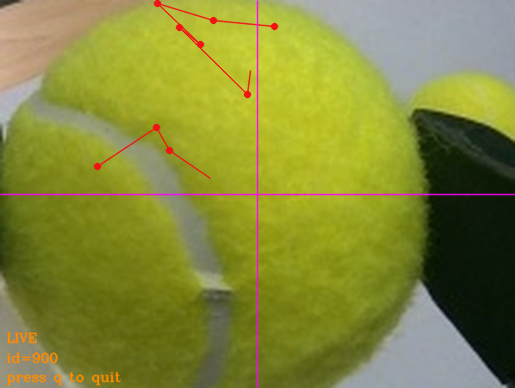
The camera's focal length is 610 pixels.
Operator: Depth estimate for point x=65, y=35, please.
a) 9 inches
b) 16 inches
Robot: b) 16 inches
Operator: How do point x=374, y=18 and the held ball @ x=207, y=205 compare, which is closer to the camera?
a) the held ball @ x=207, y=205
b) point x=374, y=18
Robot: a) the held ball @ x=207, y=205
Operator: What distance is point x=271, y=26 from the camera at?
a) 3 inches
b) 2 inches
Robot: a) 3 inches
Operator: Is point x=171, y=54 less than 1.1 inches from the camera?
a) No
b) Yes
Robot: a) No
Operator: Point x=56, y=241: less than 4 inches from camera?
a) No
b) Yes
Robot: b) Yes
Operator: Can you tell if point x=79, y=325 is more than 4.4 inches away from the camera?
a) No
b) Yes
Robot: a) No
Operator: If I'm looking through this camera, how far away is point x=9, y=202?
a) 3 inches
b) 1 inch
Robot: a) 3 inches
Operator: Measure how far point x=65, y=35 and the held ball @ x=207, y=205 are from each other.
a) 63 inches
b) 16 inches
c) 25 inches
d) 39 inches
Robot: b) 16 inches
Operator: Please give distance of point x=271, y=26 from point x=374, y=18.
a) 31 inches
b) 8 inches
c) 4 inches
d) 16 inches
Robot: d) 16 inches
